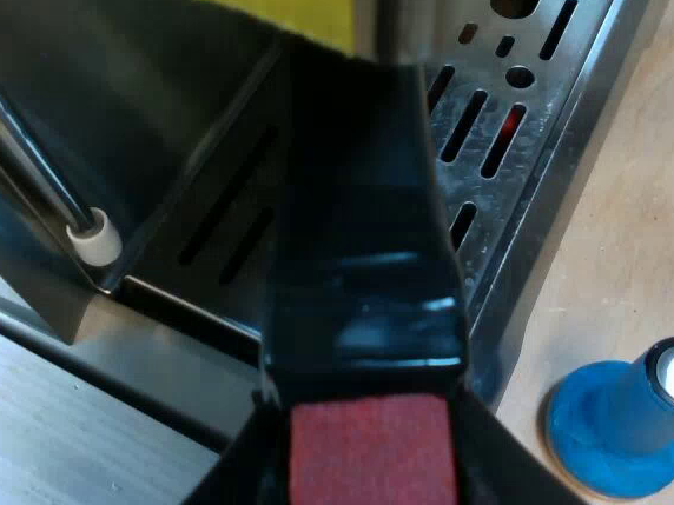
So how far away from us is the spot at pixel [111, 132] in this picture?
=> That's 21.4 centimeters.
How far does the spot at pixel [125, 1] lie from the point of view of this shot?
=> The spot at pixel [125, 1] sits about 19.8 centimeters away.
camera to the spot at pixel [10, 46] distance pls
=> Maybe 16.7 centimeters.
